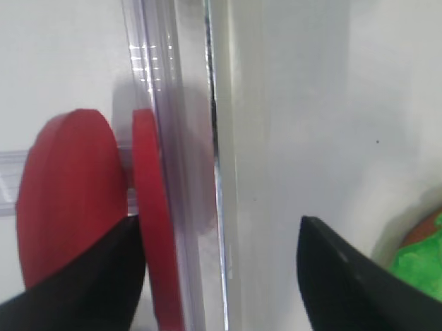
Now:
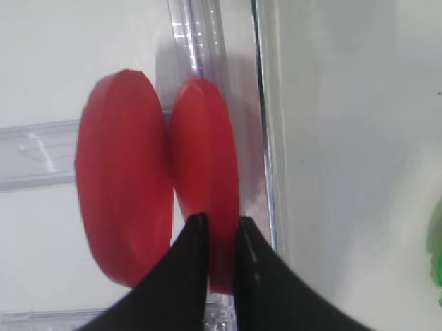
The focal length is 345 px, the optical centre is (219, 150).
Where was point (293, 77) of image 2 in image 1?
[246, 117]
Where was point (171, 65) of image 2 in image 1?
[127, 98]
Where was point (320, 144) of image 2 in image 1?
[270, 181]
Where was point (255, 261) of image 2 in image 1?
on the gripper
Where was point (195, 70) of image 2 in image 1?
[152, 104]
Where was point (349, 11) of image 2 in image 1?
[298, 60]
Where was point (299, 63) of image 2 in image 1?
[252, 104]
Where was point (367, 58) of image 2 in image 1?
[314, 103]
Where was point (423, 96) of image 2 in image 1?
[364, 141]
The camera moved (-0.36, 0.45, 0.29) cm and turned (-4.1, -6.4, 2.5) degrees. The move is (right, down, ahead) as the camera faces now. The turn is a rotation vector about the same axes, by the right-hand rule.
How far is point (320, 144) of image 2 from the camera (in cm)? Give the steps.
In image 1: (270, 181)
Lens distortion: small
With the camera's turn undone = (270, 181) rotated by (4.1, 6.4, -2.5) degrees = (311, 153)
Parallax in x = 311 - 320 = -9 px, too small to triangulate
Depth ≈ 17.2 cm
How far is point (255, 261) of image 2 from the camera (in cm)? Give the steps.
In image 1: it moves with the camera, so can't triangulate
Depth ≈ 8.6 cm
